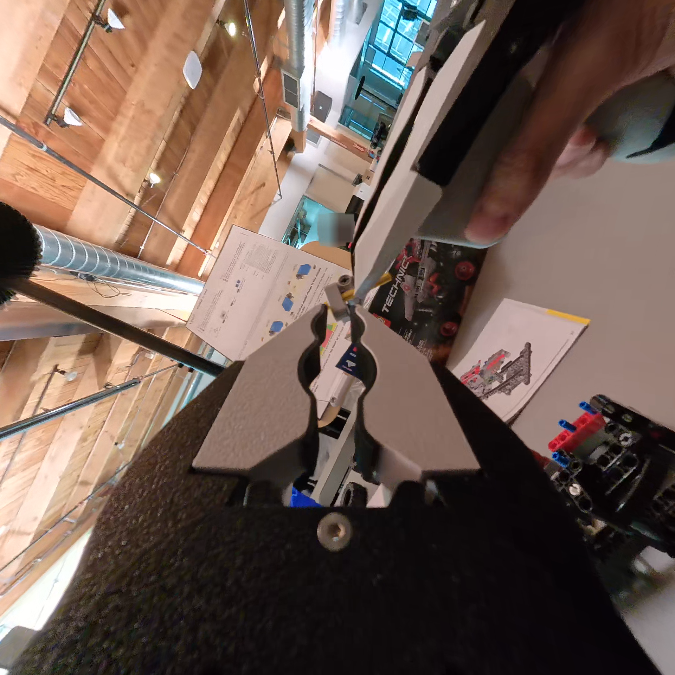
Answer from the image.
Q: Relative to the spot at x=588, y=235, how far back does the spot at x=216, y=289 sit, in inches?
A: 16.1 inches
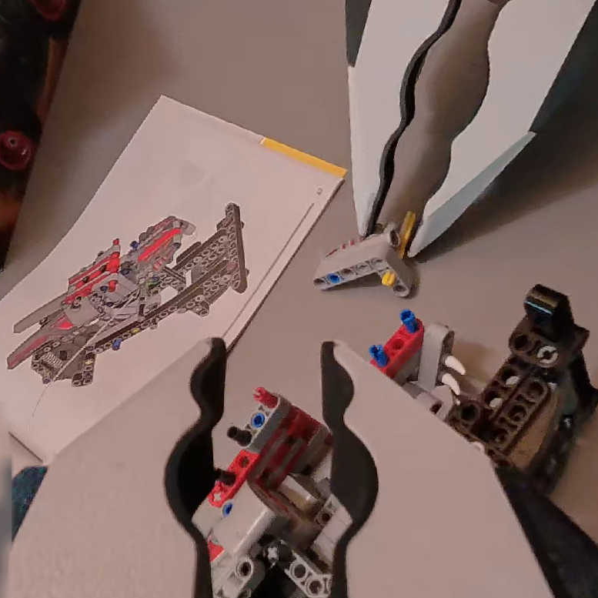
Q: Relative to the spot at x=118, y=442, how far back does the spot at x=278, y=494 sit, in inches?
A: 5.2 inches
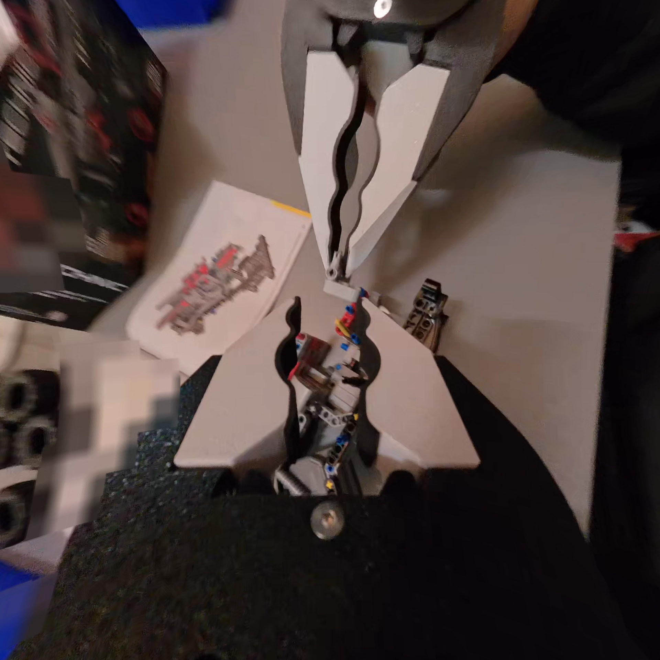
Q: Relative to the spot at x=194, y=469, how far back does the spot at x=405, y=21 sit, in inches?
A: 1.8 inches
